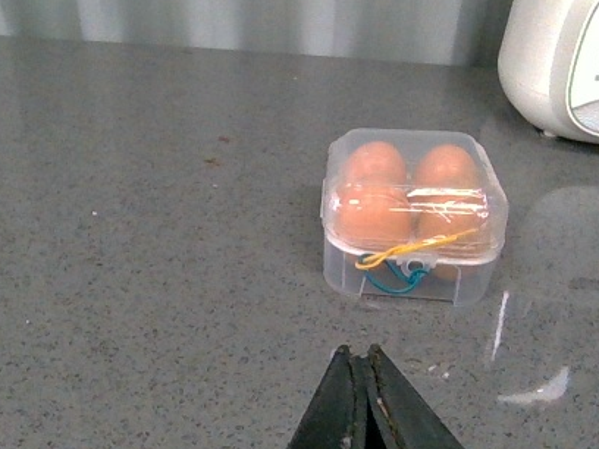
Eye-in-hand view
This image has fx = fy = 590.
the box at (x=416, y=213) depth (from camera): 30.9 cm
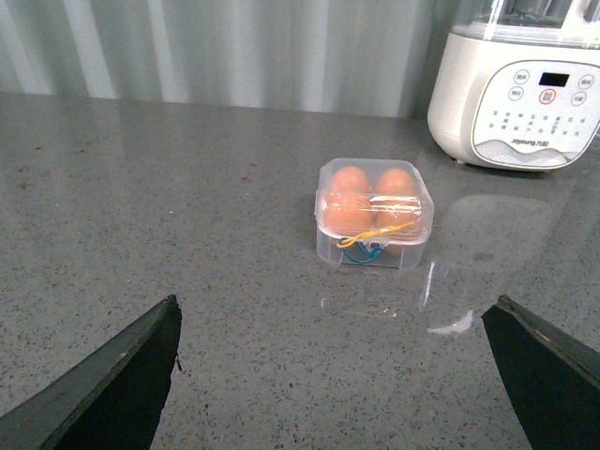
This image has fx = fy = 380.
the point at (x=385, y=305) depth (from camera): 29.2 cm
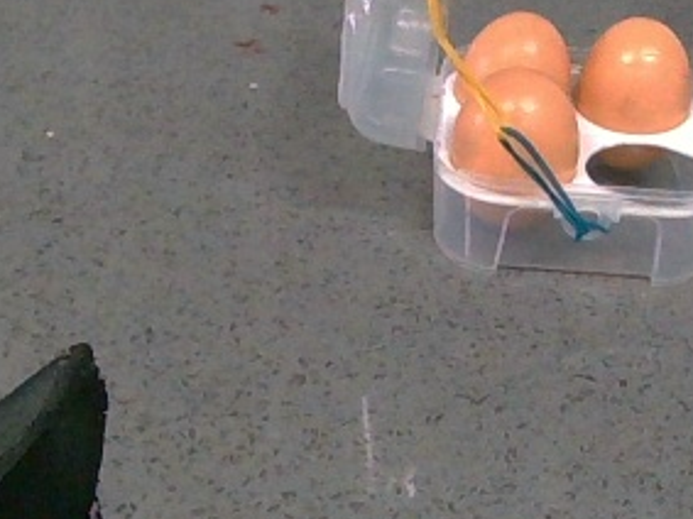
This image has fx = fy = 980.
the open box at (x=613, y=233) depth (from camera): 31.2 cm
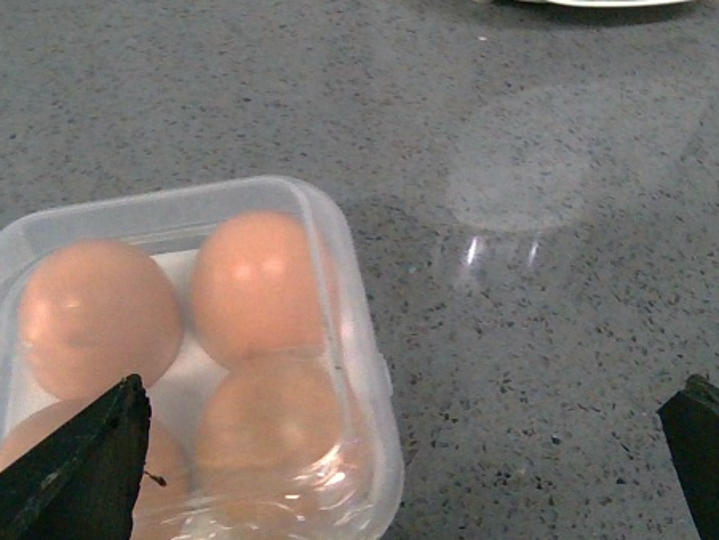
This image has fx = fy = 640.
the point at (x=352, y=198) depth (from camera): 24.8 cm
